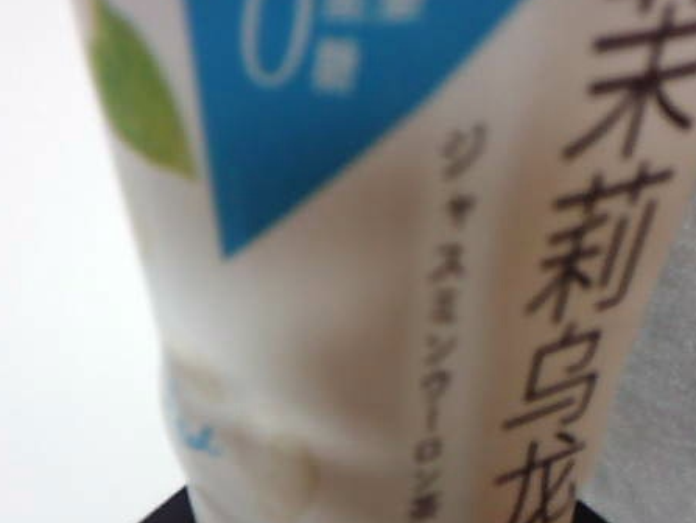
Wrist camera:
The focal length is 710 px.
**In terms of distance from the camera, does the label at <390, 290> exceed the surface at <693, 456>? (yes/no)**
No

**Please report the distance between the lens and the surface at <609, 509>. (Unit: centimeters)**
Roughly 34 cm

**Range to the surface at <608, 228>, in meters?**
Roughly 0.06 m

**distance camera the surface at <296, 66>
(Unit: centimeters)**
Roughly 5 cm

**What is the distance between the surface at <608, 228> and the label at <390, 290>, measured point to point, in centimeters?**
Roughly 2 cm

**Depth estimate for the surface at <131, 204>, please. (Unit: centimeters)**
Roughly 6 cm

